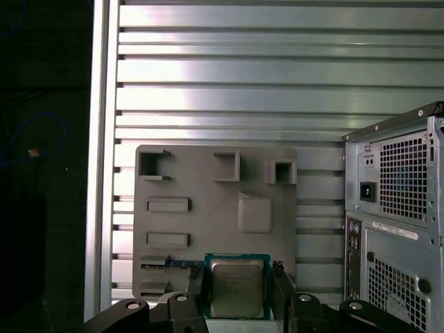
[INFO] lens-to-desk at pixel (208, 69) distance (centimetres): 38.4
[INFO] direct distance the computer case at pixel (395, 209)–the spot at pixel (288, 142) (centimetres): 15.4
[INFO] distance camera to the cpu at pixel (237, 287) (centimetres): 15.2
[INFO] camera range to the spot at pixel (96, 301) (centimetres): 37.5
